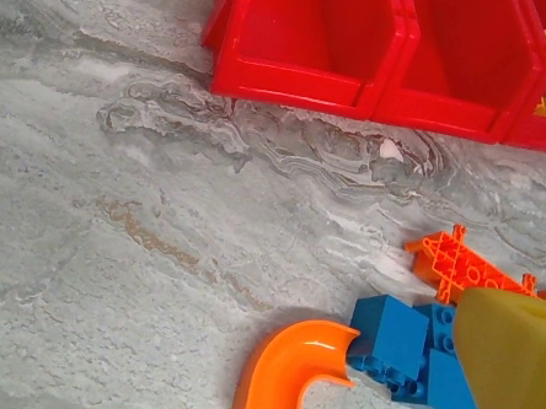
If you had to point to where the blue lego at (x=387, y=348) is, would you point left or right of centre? right
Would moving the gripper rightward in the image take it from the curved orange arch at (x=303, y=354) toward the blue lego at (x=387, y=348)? yes
